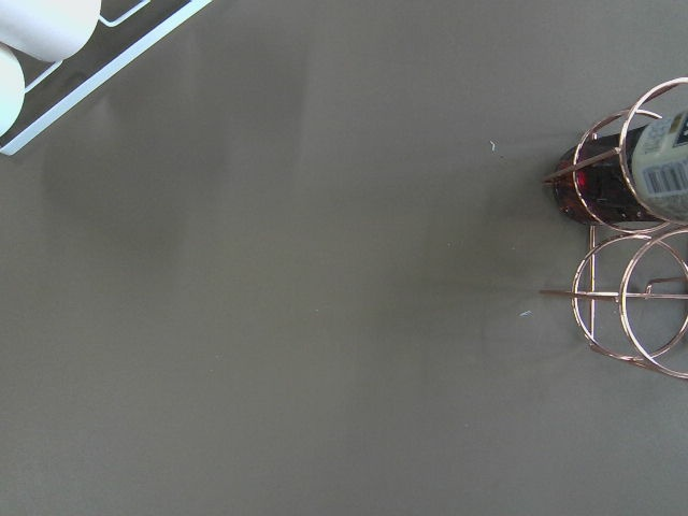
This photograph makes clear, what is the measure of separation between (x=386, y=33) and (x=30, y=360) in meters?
0.383

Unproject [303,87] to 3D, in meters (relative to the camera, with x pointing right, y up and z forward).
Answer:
(-0.033, 0.139, 0.401)

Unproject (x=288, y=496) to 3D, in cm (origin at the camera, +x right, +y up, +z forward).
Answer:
(-4.4, -18.5, 39.3)

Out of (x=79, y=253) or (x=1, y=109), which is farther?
(x=79, y=253)

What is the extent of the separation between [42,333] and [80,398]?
2.30 inches

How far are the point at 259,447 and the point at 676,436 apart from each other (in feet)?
1.107

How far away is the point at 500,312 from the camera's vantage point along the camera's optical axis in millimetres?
402

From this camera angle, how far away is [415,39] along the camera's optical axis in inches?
15.92

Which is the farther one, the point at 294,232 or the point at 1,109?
the point at 294,232

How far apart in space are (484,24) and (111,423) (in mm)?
436

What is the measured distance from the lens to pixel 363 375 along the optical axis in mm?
397

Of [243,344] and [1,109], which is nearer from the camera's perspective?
[1,109]

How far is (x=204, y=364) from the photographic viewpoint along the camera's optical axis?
39.3 cm

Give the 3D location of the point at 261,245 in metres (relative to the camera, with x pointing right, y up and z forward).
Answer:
(-0.066, 0.012, 0.397)

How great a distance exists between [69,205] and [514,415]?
0.390m

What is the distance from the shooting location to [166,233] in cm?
39.5

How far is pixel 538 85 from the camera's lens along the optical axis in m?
0.407

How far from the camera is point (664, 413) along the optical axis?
1.328 ft

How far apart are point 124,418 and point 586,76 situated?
46.1 cm

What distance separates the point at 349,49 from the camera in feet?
1.321

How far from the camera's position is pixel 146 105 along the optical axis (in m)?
0.397
